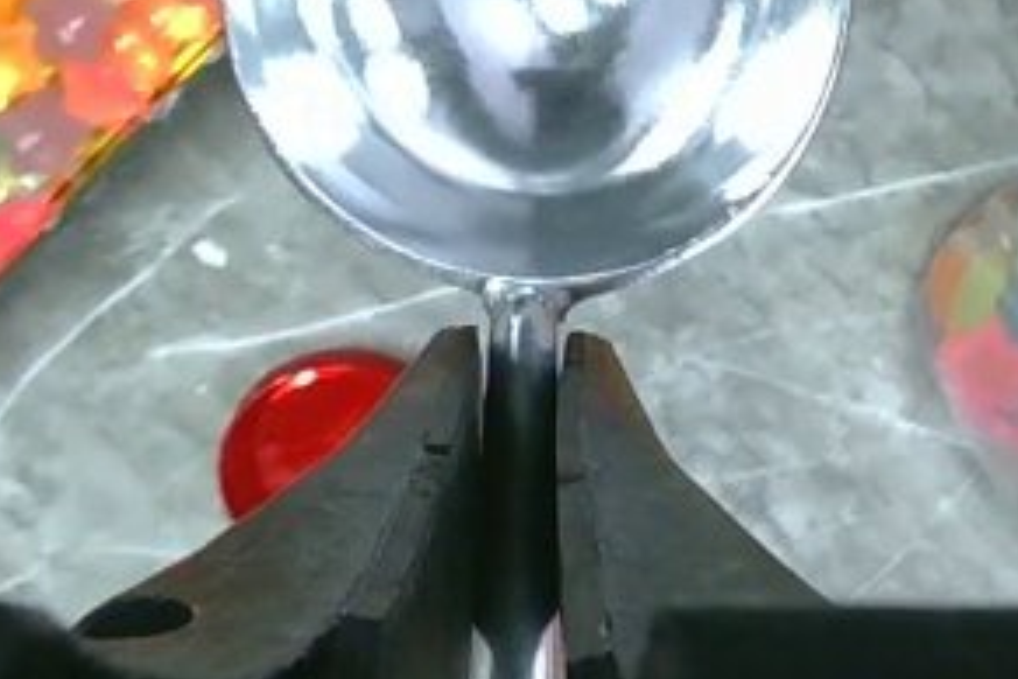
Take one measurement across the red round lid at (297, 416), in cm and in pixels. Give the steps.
Actual span ≈ 5.1 cm
Edges: (222, 474), (378, 355)
Span in pixels = √((378 − 222)² + (474 − 355)²) = 196 px
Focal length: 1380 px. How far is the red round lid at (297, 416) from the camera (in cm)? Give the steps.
Distance from the camera = focal length × actual span / span in pixels = 1380 × 5.1 / 196 = 35.9 cm
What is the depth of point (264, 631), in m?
0.072
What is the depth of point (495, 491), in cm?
11.1
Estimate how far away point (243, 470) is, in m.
0.351
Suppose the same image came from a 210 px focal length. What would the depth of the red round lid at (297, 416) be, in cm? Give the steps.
Distance from the camera = focal length × actual span / span in pixels = 210 × 5.1 / 196 = 5.5 cm
